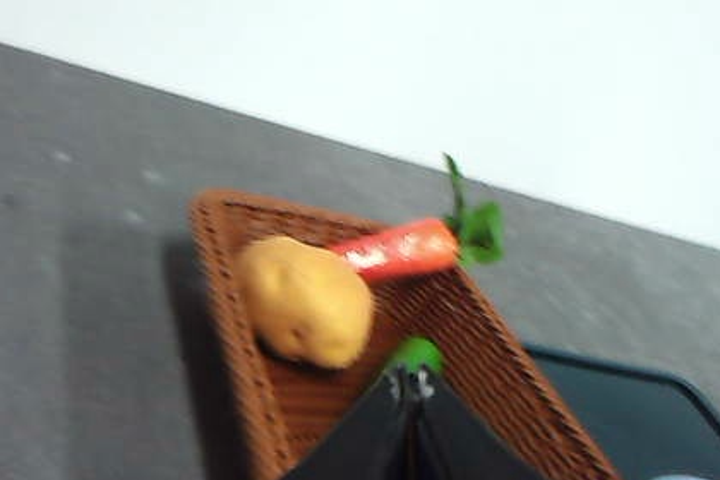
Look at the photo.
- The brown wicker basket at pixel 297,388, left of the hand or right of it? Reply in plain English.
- From the hand's current position, the brown wicker basket at pixel 297,388 is to the left.
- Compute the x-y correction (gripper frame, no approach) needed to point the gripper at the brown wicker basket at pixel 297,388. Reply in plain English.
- In the gripper frame, pointing the fingers straight at the brown wicker basket at pixel 297,388 calls for a shift of 2.5 inches to the left and 6.3 inches down.
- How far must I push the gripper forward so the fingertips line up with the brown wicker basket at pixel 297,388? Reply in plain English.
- Depth-wise, along the approach, the brown wicker basket at pixel 297,388 lies in front of the fingers by 10.2 inches.
